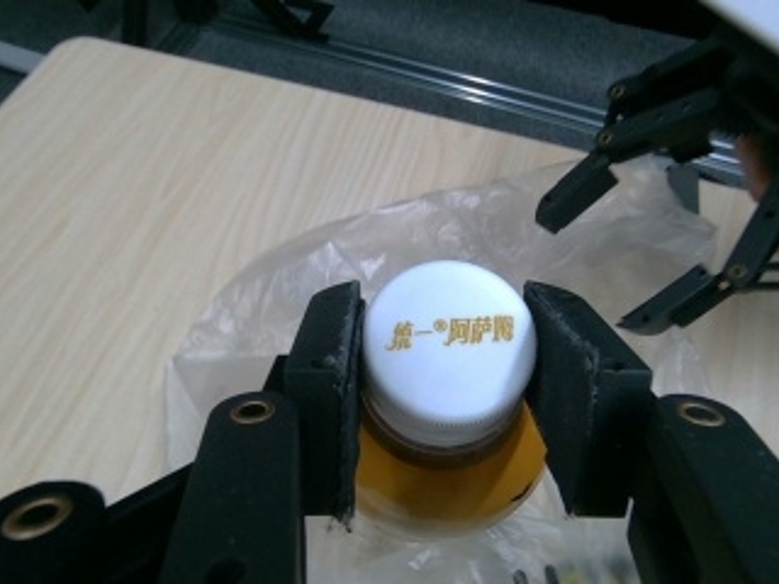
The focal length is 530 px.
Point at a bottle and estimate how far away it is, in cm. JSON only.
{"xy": [451, 444], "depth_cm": 8.6}
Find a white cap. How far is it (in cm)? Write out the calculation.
Location: (449, 322)
Edges: (449, 261), (449, 446)
Span in pixels = 446 − 261 = 185 px
True span ≈ 3.2 cm
Distance = focal length × true span ÷ span in pixels = 530 × 3.2 ÷ 185 = 9.2 cm
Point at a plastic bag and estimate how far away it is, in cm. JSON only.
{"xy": [634, 242], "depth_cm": 32.6}
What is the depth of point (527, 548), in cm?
22.8
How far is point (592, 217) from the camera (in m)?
0.324
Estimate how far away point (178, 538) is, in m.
0.049
